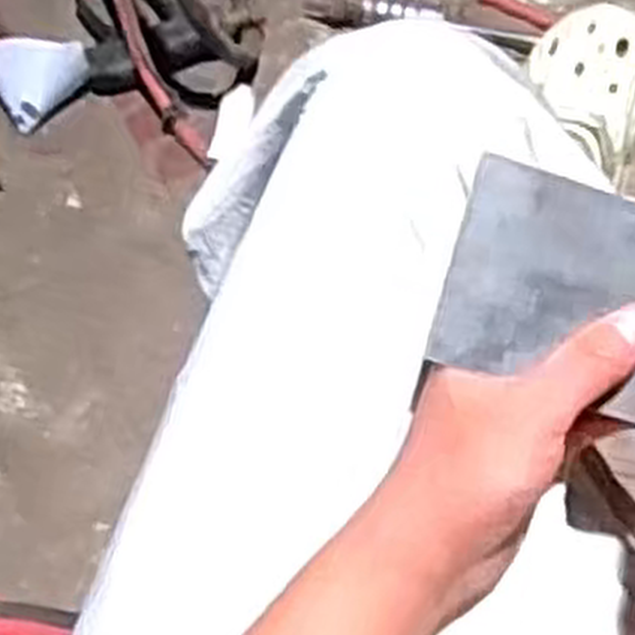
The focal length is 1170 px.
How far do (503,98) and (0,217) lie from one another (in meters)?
0.869

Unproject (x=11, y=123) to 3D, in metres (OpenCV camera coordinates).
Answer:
(-0.332, -0.210, 1.268)

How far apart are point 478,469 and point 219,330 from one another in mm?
138

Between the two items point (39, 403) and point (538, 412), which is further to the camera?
point (39, 403)

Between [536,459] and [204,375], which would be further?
[204,375]

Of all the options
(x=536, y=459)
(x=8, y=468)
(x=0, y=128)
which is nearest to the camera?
(x=536, y=459)

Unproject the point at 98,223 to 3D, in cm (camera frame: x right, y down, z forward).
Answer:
(-22.8, -9.7, 121.6)

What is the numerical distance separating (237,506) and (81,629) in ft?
0.264

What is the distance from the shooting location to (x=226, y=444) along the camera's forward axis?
466mm

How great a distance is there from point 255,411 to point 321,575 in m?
0.094

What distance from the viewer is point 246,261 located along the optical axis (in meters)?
0.479

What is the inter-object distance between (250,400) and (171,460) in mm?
40

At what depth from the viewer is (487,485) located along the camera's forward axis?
384mm

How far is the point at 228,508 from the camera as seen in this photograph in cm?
45.7

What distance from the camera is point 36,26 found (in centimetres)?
139.9

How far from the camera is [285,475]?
0.459 metres

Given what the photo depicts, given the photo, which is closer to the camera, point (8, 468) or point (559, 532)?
point (559, 532)

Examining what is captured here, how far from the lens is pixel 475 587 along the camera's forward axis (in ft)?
1.325

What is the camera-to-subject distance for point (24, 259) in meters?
1.202

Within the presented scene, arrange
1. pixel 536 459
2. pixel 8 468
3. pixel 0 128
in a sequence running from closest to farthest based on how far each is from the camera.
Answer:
1. pixel 536 459
2. pixel 8 468
3. pixel 0 128

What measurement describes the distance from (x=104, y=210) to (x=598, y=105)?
0.554 meters

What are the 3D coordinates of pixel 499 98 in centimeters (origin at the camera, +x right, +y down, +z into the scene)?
(7.1, -8.6, 46.1)

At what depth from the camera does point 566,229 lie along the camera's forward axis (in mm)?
408
